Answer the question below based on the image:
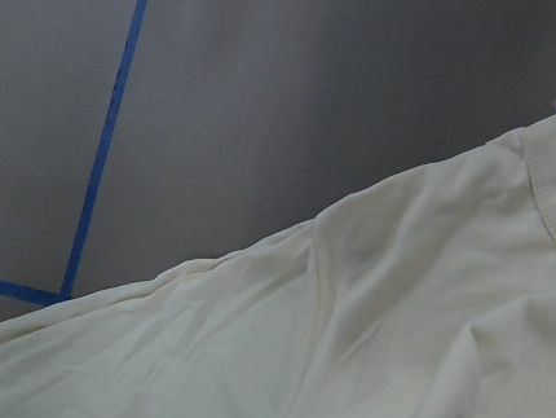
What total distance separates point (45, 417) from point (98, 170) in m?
0.17

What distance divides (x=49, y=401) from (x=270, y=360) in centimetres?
16.1

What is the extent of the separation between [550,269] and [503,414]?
0.230ft

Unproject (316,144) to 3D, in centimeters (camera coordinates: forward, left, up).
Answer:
(34.8, -2.2, 3.8)

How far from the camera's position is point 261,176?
1.181ft

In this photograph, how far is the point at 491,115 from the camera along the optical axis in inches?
11.89

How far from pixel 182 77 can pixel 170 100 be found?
0.02 m

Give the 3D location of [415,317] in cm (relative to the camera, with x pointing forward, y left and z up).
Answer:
(29.2, -6.8, -5.4)

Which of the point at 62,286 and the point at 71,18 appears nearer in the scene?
the point at 62,286

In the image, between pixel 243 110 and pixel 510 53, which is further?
pixel 243 110

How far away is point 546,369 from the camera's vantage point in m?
0.25

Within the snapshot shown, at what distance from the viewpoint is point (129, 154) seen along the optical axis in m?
0.41

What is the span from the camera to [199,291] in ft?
1.16

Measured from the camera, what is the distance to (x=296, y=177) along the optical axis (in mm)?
348

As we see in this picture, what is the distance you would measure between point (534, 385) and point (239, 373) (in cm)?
15.6

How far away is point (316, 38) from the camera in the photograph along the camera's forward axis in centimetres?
36.7

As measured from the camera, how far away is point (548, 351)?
248mm

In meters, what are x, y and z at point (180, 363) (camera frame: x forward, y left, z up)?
(0.350, 0.057, -0.090)

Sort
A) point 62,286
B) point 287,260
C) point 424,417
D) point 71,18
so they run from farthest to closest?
point 71,18
point 62,286
point 287,260
point 424,417

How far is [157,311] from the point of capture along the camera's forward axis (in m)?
0.37

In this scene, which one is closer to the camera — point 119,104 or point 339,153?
point 339,153

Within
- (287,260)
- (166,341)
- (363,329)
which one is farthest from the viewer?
(166,341)

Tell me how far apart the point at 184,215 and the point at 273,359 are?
0.11 m
